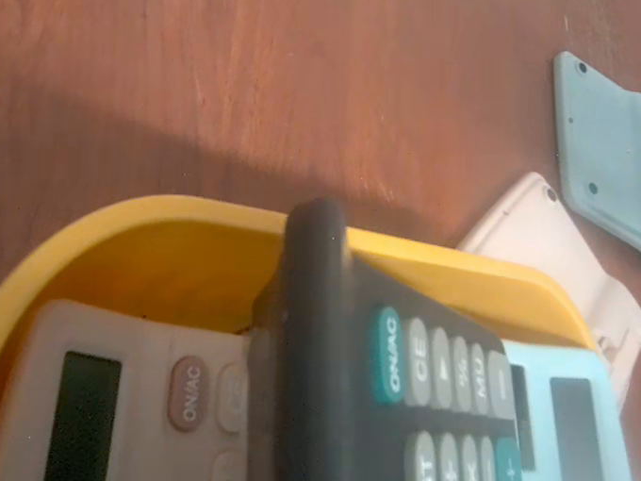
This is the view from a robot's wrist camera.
Operator: What's the distance to the spot at pixel (318, 159) from the camera position?
Options: 89 cm | 163 cm | 27 cm | 49 cm
Robot: 27 cm
Operator: What is the depth value of the spot at pixel (321, 103)?
Options: 13 cm | 28 cm | 58 cm
Robot: 28 cm
Operator: How far does the spot at pixel (208, 39) lie from the point of view of this shot?
Options: 7 cm | 13 cm | 24 cm
Robot: 24 cm
Operator: In this picture, how far from the camera is the spot at pixel (562, 212)?
Options: 61 cm | 15 cm | 24 cm | 38 cm
Robot: 38 cm
Operator: Tell me the distance between the spot at pixel (562, 212) and the spot at pixel (208, 39).
Options: 49 cm | 24 cm | 12 cm | 102 cm
Robot: 24 cm
Operator: Taking 60 cm as the threshold, is the spot at pixel (278, 59) beyond it from the camera?
Options: No | Yes
Robot: No
Operator: Is the spot at pixel (637, 157) less than 65 cm from the camera?
Options: No | Yes
Robot: Yes
